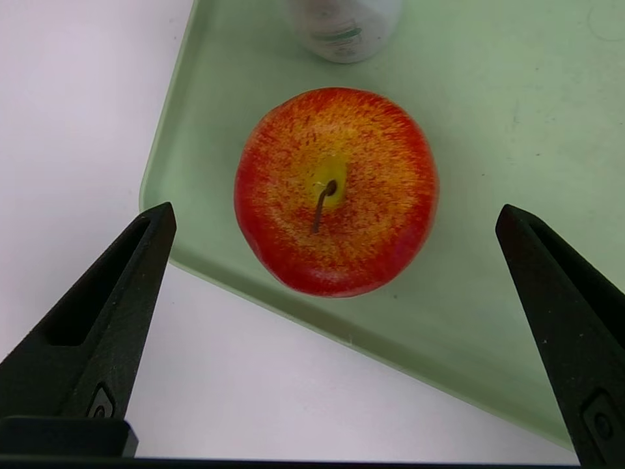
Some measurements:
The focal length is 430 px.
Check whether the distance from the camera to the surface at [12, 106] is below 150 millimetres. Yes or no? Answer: no
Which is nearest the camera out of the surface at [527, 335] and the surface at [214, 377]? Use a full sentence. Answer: When the surface at [527, 335] and the surface at [214, 377] are compared by distance to the camera, the closer is the surface at [527, 335].
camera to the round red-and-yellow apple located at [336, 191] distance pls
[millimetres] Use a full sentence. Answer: The distance between the lens and the round red-and-yellow apple located at [336, 191] is 146 millimetres.
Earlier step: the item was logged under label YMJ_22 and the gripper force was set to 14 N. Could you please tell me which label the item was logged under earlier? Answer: YMJ_22
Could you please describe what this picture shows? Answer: A red-and-yellow apple sits on a pale green tray between two dark gripper fingers, with part of a whitish object at the top edge.
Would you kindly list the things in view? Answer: Apple, tray, part of a whitish object, gripper fingers
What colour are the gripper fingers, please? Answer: Black
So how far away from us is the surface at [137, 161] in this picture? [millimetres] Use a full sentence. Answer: The surface at [137, 161] sits 235 millimetres from the camera.
